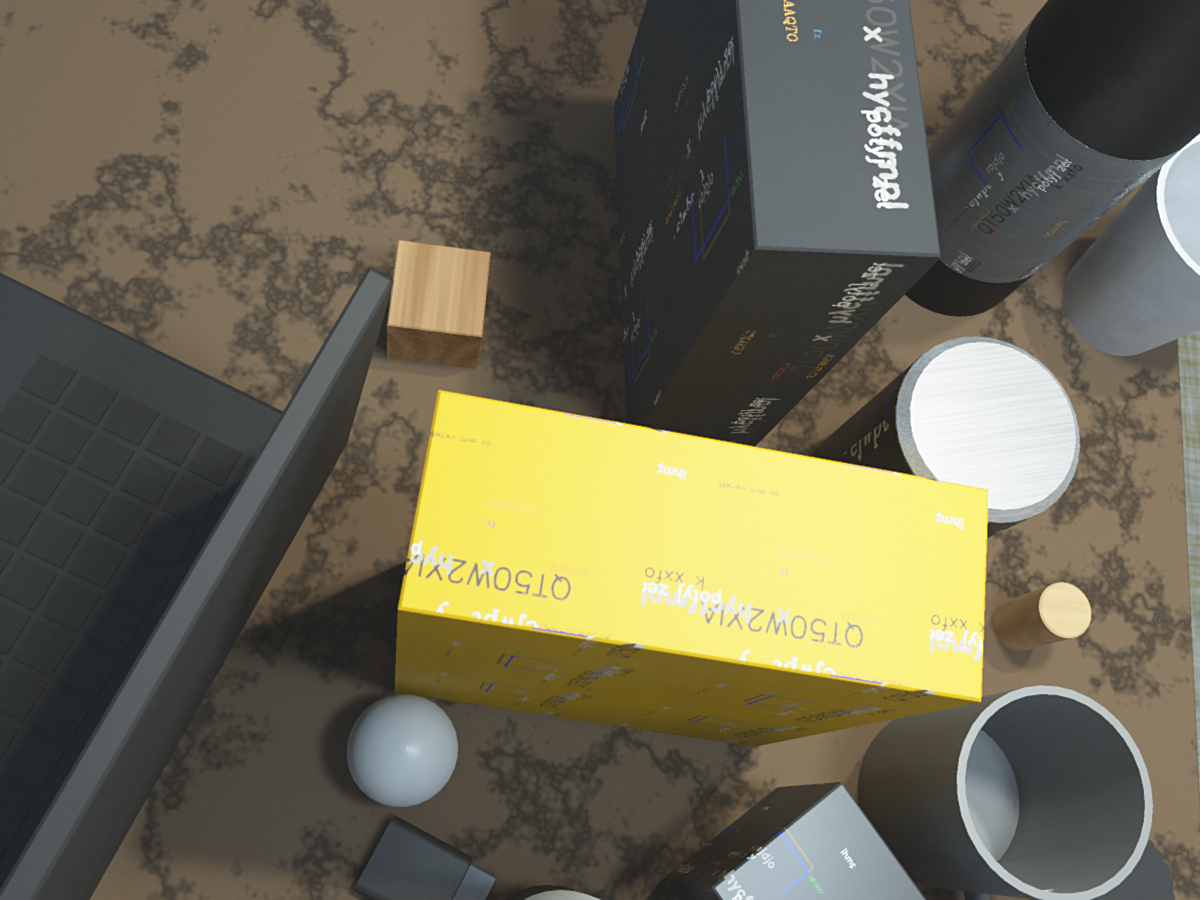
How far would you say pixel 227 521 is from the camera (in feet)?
1.031

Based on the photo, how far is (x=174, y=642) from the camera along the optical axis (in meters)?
0.304

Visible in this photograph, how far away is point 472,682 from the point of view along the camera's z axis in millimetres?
432

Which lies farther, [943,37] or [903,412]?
[943,37]

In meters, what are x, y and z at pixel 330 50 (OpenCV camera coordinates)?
(-0.129, -0.191, 0.584)

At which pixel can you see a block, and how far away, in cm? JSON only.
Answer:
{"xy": [437, 304], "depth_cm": 51.3}

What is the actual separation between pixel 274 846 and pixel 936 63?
49.5cm

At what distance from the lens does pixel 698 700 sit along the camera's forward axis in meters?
0.396

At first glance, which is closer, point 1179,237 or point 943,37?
point 1179,237

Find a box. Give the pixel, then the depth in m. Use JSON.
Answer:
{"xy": [683, 580], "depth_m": 0.317}

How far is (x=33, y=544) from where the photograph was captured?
0.485 meters

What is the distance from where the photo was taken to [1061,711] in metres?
0.467

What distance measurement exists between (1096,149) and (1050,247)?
0.256 ft

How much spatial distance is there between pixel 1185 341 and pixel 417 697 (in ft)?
4.603

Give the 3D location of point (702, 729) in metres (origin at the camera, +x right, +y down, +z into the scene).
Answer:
(0.040, 0.110, 0.481)

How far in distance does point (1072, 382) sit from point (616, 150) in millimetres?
249

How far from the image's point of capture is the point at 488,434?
12.57 inches

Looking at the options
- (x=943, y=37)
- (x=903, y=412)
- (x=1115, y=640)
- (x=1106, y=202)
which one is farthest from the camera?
(x=943, y=37)

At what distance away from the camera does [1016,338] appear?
0.600 meters
